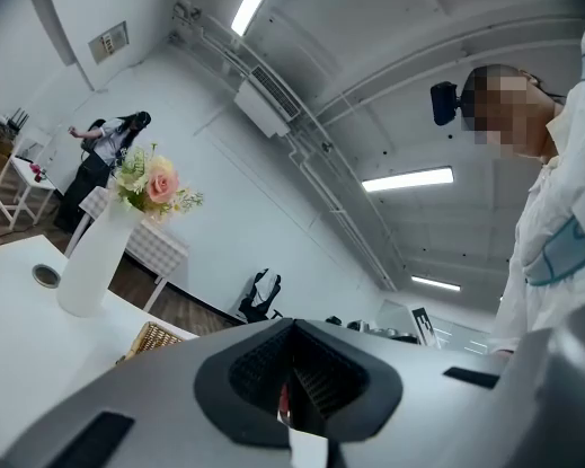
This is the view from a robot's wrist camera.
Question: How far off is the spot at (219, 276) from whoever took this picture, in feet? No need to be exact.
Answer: The camera is 8 feet from the spot at (219, 276).

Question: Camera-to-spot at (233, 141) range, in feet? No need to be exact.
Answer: The spot at (233, 141) sits about 8 feet away.

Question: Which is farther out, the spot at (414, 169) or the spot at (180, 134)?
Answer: The spot at (414, 169) sits farther back.

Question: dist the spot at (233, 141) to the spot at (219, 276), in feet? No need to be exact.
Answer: Approximately 7 feet.

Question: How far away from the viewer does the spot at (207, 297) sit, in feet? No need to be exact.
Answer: 8 feet or so.

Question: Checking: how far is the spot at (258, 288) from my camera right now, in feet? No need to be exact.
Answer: The depth is 9 feet.

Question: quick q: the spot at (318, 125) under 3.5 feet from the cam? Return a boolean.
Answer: false

